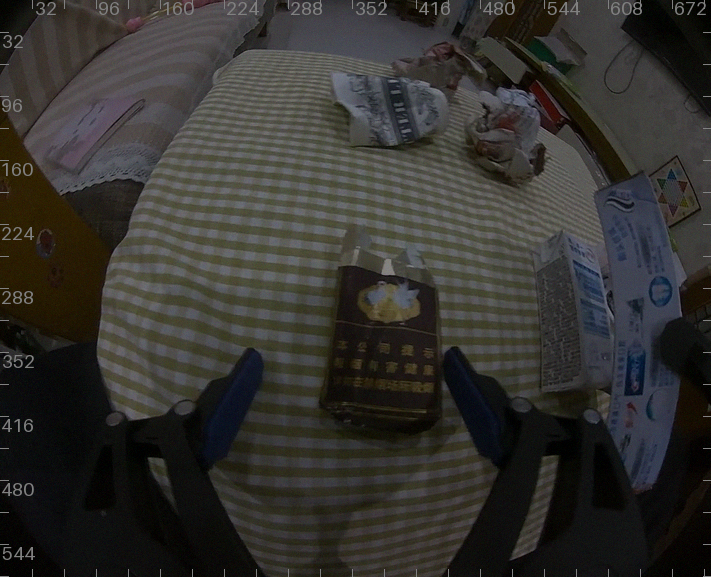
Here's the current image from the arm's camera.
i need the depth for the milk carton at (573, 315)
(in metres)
The milk carton at (573, 315) sits about 0.131 m away.
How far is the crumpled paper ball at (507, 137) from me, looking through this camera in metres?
0.178 m.
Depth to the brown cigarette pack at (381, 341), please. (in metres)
Its depth is about 0.110 m.
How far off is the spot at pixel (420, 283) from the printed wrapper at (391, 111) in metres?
0.138 m
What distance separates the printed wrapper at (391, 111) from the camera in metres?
Maybe 0.176 m.
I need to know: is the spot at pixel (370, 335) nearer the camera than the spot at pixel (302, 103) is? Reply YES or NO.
YES.
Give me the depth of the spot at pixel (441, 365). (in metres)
Close to 0.113 m.
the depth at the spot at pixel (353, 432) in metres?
Estimated at 0.117 m.
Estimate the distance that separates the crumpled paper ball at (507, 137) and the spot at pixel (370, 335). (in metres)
Looks like 0.195 m.
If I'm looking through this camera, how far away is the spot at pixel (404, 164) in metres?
The spot at pixel (404, 164) sits about 0.189 m away.
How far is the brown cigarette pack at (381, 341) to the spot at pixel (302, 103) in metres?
That's roughly 0.205 m.
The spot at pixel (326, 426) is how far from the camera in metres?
0.116 m from the camera.
